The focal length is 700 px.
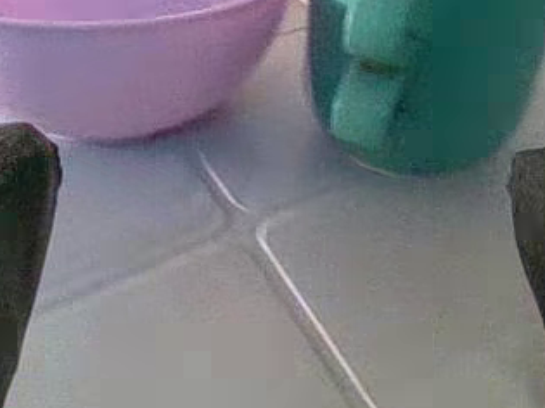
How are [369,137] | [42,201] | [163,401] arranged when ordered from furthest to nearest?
[369,137], [163,401], [42,201]

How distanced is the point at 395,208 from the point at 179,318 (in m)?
0.082

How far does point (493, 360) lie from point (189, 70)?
114 mm

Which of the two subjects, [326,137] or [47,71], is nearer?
[47,71]

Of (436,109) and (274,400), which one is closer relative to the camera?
(274,400)

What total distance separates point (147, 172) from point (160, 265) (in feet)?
0.145

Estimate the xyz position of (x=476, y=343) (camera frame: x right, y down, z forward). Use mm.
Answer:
(51, 35, 187)

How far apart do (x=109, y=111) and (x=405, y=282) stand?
0.101 meters

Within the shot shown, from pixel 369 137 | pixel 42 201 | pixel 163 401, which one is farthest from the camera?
pixel 369 137

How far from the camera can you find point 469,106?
215mm

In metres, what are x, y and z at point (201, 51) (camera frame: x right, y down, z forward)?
(-0.021, -0.045, 0.202)

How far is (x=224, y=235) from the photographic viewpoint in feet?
0.697

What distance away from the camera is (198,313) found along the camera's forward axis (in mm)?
187

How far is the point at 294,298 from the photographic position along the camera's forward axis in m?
0.195

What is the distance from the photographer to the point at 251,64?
231 mm

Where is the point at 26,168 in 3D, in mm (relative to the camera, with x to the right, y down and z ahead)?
(-30, -4, 84)

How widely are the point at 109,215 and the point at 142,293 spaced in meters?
0.034

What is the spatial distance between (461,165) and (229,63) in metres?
0.084

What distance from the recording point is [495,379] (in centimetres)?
17.8

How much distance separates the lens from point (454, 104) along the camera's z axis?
0.214 meters

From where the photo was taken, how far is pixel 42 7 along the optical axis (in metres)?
0.275

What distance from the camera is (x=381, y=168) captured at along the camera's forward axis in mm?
240
